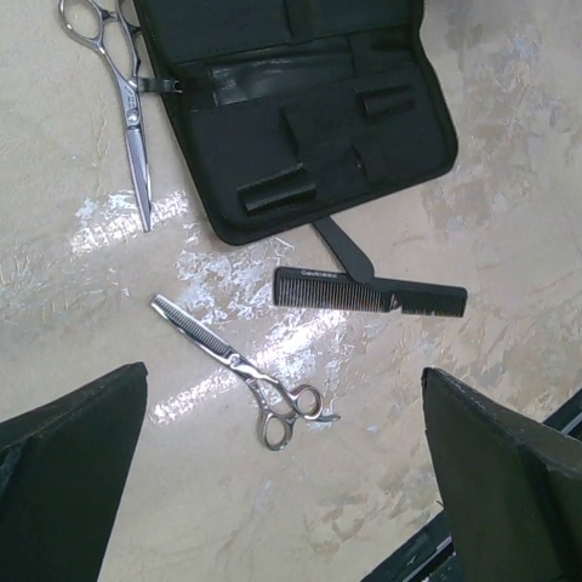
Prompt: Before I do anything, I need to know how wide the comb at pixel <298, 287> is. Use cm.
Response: 2.4 cm.

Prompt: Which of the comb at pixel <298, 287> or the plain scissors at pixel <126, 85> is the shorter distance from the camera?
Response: The plain scissors.

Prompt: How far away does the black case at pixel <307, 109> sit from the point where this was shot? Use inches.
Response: 13.3 in.

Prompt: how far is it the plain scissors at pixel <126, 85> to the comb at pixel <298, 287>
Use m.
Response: 0.176 m.

